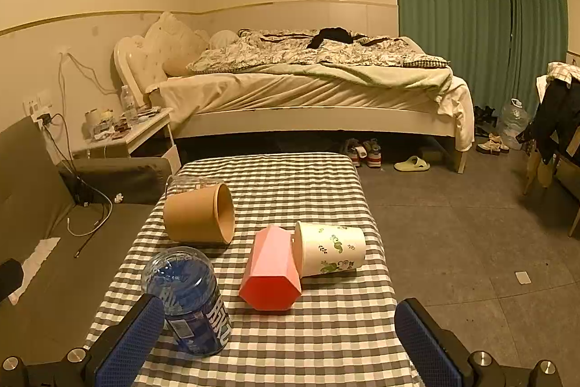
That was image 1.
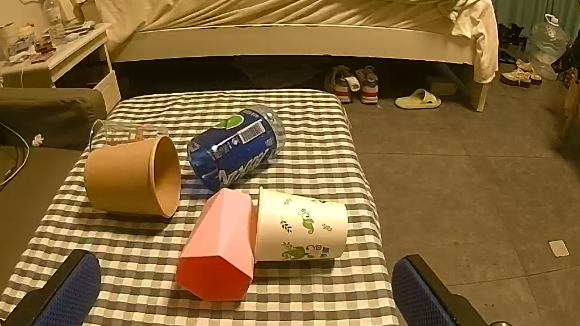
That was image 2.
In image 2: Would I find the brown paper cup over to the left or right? left
